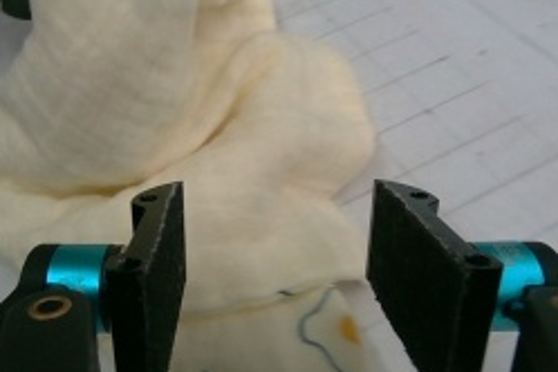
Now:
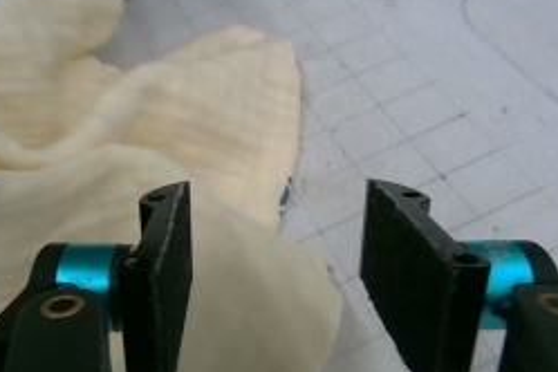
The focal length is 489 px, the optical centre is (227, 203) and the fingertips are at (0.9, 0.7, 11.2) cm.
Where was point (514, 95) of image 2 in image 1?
[490, 40]
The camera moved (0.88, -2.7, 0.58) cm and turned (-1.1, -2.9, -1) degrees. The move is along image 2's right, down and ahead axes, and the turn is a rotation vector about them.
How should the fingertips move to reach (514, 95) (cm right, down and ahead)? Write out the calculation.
Same point in image 1: (490, 40)
Lens distortion: small
With the camera's turn undone = (490, 40) rotated by (1.1, 2.9, 1) degrees = (528, 30)
Parallax in y = 30 - 95 = -65 px
Pixels from centre = 30 - 203 = -173 px
Depth = (focal length * move down - pixels from centre * move ahead) / parallax = (489 * (-2.7) - (-173) * 0.58) / (-65) = (-1320.3 - (-100.34)) / (-65) = -1219.96 / (-65) = 18.8 cm
Right of the camera = (x - centre x) * depth / focal length = (514 - 227) * 18.8 / 489 = 11.0 cm
Down from the camera = (y - centre y) * depth / focal length = (95 - 203) * 18.8 / 489 = -4.2 cm
Offset = (right, down, depth) - fingertips = (11.0, -4.2, 18.8) - (0.9, 0.7, 11.2) = (10.1, -4.9, 7.6) cm
Between the fingers? no
